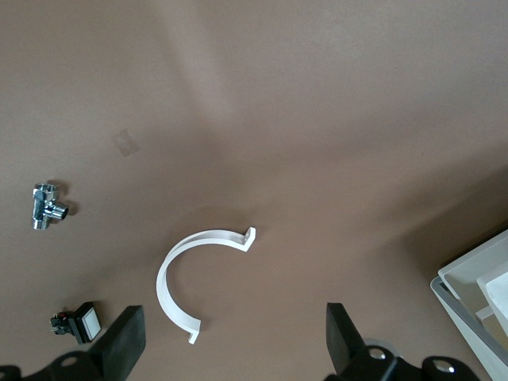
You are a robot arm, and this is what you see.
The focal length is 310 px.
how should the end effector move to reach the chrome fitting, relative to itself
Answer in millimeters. left by 253 / up by 27 / forward by 220
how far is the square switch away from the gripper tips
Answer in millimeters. 363
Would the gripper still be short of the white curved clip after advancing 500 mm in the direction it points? No.
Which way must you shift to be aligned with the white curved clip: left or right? left
